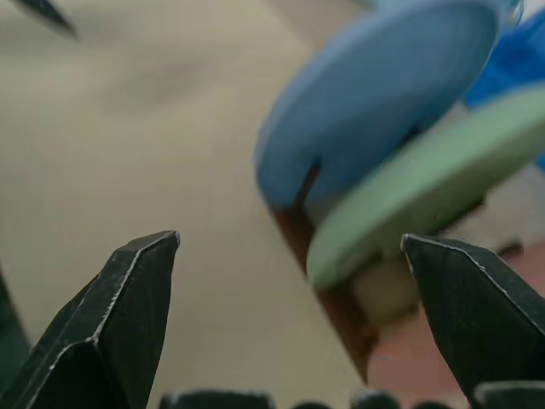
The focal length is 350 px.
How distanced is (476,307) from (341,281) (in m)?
0.201

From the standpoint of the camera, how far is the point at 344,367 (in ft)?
0.819

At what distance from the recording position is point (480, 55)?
24.0 cm

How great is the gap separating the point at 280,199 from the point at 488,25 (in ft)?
0.585

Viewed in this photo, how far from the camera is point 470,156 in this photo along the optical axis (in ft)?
0.500

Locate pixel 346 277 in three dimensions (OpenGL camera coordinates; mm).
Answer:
(58, -57, -272)

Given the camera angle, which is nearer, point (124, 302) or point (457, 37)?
point (124, 302)

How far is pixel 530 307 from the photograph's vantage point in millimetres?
62

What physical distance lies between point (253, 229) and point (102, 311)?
9.04 inches

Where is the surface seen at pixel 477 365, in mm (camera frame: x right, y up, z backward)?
(42, -33, -72)

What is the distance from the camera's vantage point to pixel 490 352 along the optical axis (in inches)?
2.69

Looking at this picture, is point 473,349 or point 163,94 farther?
point 163,94

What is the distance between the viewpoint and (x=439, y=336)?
0.281 ft

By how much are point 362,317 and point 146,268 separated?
23.1 centimetres

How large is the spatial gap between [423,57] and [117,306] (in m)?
0.225

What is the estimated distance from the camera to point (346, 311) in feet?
0.880

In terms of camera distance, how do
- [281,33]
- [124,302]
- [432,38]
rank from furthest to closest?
1. [281,33]
2. [432,38]
3. [124,302]

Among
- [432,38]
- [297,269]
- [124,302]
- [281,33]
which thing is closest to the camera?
[124,302]

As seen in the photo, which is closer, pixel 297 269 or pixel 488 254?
pixel 488 254

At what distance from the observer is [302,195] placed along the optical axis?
29.2cm

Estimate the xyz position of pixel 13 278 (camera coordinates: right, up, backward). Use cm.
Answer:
(-18.4, -5.3, -24.2)

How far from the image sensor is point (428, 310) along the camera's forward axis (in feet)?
0.299

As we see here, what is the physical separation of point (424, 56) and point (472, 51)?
0.148ft
